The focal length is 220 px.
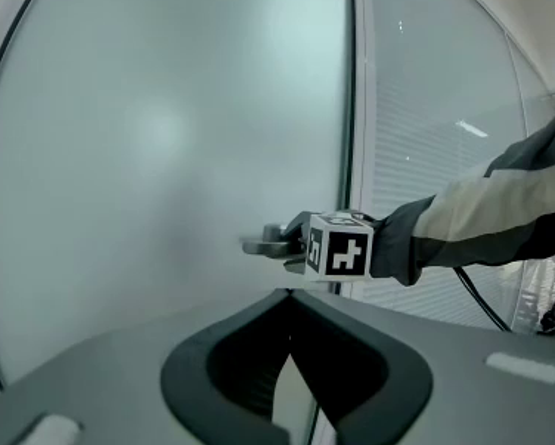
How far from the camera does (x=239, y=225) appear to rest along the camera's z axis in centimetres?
44.1

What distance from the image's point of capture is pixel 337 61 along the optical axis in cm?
43.9

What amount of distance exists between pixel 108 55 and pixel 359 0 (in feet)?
2.112

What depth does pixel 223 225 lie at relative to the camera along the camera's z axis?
0.433 metres

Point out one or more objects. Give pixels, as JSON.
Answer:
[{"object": "frosted glass door", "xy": [161, 167]}]

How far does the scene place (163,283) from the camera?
1.375 feet

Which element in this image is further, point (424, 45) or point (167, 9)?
point (424, 45)

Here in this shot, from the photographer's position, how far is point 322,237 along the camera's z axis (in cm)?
25.8

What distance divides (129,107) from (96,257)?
0.299 metres

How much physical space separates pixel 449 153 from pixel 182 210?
743mm

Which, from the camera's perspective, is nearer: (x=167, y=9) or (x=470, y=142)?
(x=167, y=9)

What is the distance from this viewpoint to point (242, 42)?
14.99 inches

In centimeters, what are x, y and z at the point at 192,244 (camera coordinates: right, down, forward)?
(-16.4, 4.5, 42.3)

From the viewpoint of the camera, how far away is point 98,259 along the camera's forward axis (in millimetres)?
378

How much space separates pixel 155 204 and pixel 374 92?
542mm

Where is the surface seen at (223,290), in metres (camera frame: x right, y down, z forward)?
(-0.110, 0.140, 0.452)

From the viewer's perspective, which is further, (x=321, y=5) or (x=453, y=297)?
(x=453, y=297)

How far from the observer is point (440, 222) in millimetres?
223
